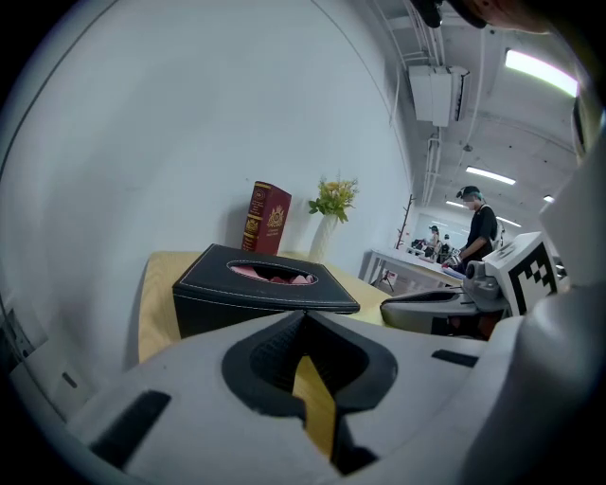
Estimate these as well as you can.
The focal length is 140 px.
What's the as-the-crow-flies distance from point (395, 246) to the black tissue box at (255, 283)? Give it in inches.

about 117.7 inches

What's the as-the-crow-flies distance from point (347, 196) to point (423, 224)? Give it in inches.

about 188.9 inches

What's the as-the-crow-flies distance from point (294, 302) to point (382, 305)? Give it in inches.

about 4.2 inches

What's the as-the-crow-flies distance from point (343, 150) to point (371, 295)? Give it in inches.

about 27.7 inches

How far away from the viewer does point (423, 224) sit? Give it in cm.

about 364.1 centimetres

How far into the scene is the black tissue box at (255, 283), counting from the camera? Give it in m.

about 0.147 metres

